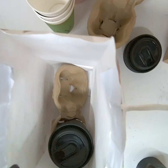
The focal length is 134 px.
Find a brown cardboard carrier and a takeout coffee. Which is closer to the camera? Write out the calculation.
Brown cardboard carrier: at (71, 87), depth ≈ 32.7 cm
Takeout coffee: at (70, 147), depth ≈ 25.3 cm
Compare the depths: 25.3 < 32.7
Closer to the camera: takeout coffee
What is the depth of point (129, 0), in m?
0.32
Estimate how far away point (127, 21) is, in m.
0.33
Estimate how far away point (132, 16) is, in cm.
31.6
